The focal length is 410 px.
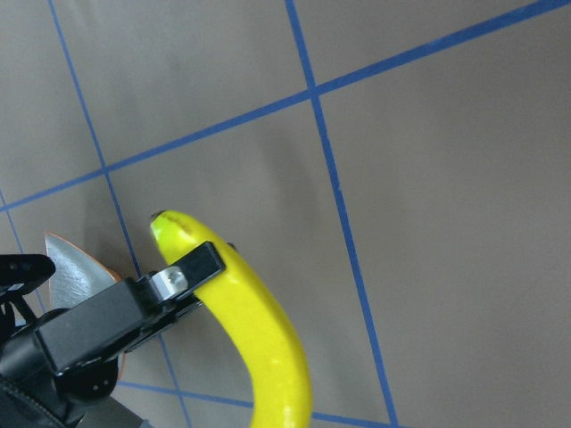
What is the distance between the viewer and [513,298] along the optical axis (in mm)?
381

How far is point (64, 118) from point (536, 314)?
723 mm

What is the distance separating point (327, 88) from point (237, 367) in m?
0.427

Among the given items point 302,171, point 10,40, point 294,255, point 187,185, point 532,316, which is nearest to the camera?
point 532,316

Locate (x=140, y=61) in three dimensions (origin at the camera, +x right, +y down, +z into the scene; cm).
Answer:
(-19.7, -20.5, 55.7)

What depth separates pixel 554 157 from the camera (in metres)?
0.334

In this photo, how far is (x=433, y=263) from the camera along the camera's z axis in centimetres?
41.3

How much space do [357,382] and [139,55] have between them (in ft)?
1.680

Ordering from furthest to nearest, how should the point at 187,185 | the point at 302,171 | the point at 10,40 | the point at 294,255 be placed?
the point at 10,40 → the point at 187,185 → the point at 294,255 → the point at 302,171

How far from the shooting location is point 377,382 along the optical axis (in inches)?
19.25

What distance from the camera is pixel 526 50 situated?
325 millimetres

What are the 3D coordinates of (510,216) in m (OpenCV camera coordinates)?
(0.199, 0.003, 0.363)

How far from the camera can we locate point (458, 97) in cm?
36.1

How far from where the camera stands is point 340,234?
46.2cm

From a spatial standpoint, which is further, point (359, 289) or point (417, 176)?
point (359, 289)

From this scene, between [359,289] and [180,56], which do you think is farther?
[180,56]

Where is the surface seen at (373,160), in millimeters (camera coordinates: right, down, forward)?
(89, -53, 418)

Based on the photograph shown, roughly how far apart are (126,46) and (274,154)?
0.274 m

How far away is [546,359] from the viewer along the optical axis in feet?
1.244

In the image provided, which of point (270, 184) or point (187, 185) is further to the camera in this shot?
point (187, 185)

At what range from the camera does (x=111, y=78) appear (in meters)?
0.600

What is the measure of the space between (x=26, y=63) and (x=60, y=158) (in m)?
0.169

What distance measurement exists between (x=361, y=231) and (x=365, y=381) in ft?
0.631
